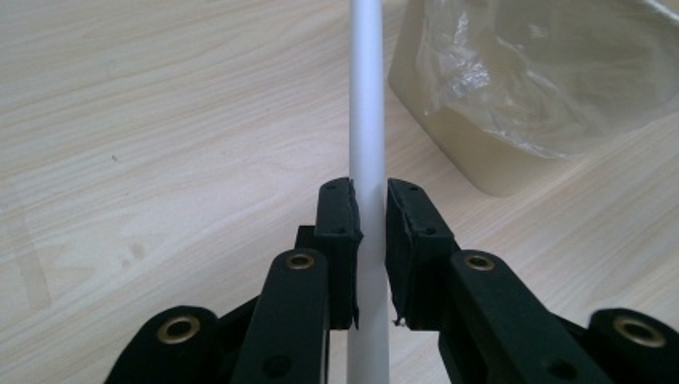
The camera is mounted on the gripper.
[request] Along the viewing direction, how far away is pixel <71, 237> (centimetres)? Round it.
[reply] Roughly 20 cm
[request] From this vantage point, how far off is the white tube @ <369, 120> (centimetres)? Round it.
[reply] Roughly 11 cm
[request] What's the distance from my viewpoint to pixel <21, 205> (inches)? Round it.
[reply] Roughly 8 in
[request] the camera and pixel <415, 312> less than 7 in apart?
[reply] Yes
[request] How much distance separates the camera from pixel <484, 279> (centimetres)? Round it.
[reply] Roughly 7 cm
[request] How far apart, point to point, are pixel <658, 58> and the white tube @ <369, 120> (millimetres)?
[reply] Roughly 110 mm
